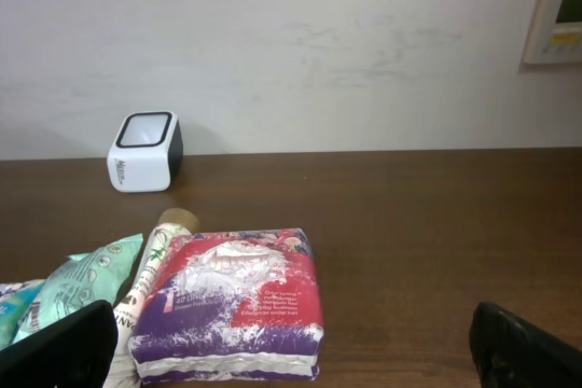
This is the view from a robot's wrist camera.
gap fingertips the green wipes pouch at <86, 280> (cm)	27
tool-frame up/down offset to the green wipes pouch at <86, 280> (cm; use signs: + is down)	12
